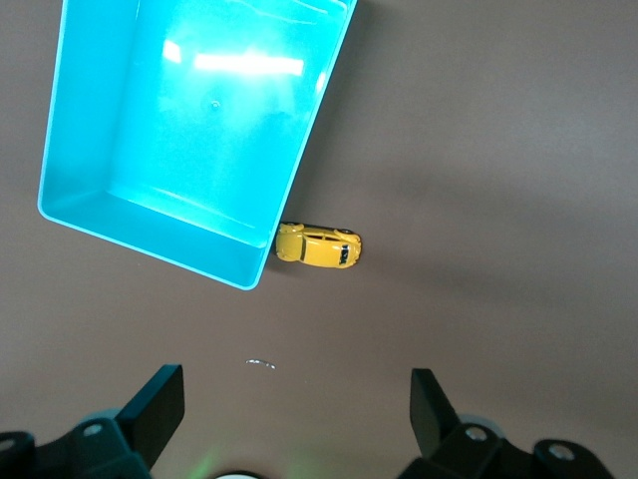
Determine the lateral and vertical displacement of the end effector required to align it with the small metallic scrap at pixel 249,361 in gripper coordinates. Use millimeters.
It's 96 millimeters to the left and 144 millimeters down in the gripper's frame.
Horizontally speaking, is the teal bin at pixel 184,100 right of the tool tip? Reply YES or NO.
NO
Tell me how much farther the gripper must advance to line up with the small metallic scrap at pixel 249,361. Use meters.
Approximately 0.387 meters.
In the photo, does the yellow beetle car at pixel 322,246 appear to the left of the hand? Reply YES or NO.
NO
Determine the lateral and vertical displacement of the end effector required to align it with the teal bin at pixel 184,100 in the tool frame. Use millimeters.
To line the gripper up with the teal bin at pixel 184,100 in its own frame, it should move 152 millimeters to the left and 205 millimeters up.
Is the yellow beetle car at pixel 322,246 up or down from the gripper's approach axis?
For pointing at the yellow beetle car at pixel 322,246, the required vertical shift in the end effector's frame is up.
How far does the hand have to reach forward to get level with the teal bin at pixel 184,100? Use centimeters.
30.6 centimeters from the fingertips.
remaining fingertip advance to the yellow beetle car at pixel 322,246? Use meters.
Something like 0.307 meters.
